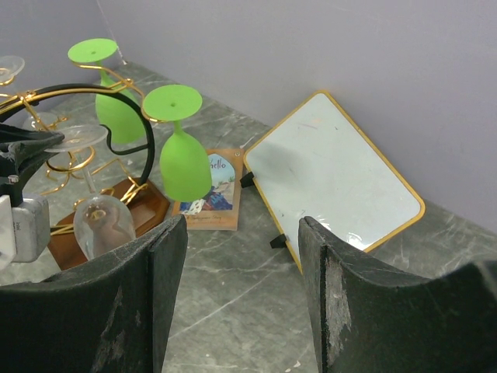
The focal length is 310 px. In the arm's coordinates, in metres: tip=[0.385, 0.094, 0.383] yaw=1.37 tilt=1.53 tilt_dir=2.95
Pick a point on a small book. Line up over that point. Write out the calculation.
Small book: pixel (214, 211)
Going straight down, the gripper lands at: (260, 349)
Error right in the image ~ -0.086 m
Error up in the image ~ 0.233 m
Image right, in the arm's axes = (cos(yaw), sin(yaw)) = (cos(1.37), sin(1.37)) = (0.199, 0.980)
Image up, in the arm's axes = (-sin(yaw), cos(yaw)) = (-0.980, 0.199)
Move = error right * image right + error up * image up = -0.086 * (0.199, 0.980) + 0.233 * (-0.980, 0.199) = (-0.245, -0.038) m
Goal = tip + move = (0.385, 0.094) + (-0.245, -0.038) = (0.140, 0.056) m
Distance to move = sqrt((-0.245)**2 + (-0.038)**2) = 0.248 m
Lined up already (within 0.02 m)? 0.248 >= 0.02, so no
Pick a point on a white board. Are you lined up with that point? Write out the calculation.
White board: pixel (316, 167)
Going straight down, the gripper lands at: (260, 349)
Error right in the image ~ 0.101 m
Error up in the image ~ 0.271 m
Image right, in the arm's axes = (cos(yaw), sin(yaw)) = (cos(1.37), sin(1.37)) = (0.199, 0.980)
Image up, in the arm's axes = (-sin(yaw), cos(yaw)) = (-0.980, 0.199)
Move = error right * image right + error up * image up = 0.101 * (0.199, 0.980) + 0.271 * (-0.980, 0.199) = (-0.245, 0.153) m
Goal = tip + move = (0.385, 0.094) + (-0.245, 0.153) = (0.140, 0.247) m
Distance to move = sqrt((-0.245)**2 + 0.153**2) = 0.289 m
Lined up (within 0.02 m)? 0.289 >= 0.02, so no
